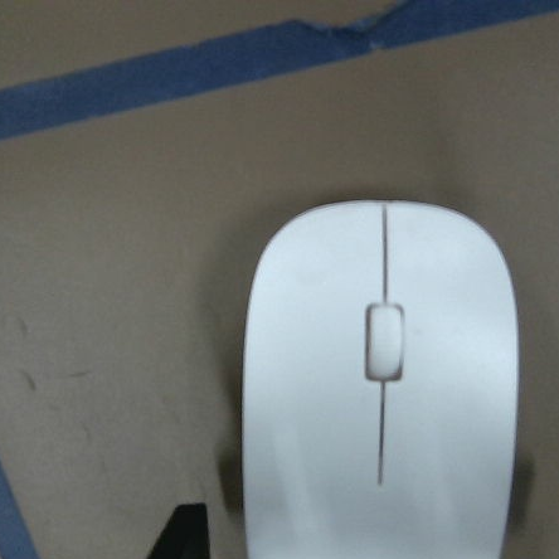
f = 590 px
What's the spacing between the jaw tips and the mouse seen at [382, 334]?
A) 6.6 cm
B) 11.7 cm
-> A
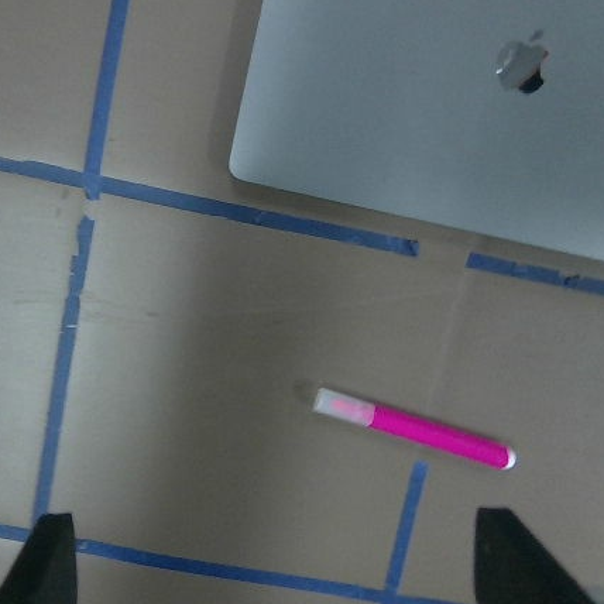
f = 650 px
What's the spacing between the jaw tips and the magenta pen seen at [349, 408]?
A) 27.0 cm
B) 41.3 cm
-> A
